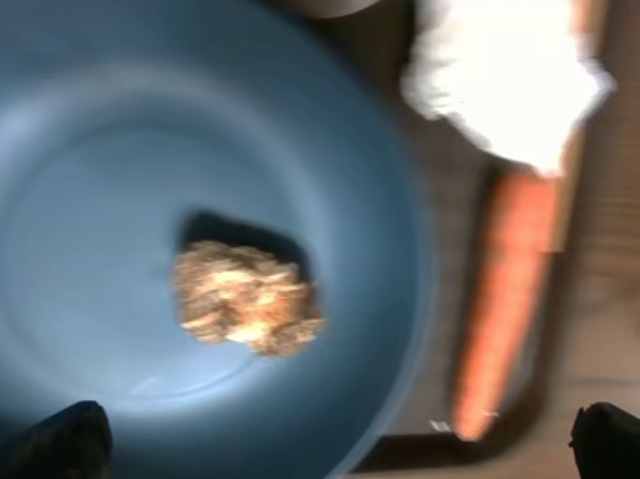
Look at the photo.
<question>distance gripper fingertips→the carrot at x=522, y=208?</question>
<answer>158 millimeters</answer>
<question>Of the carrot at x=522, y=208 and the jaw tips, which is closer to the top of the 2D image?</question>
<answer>the carrot at x=522, y=208</answer>
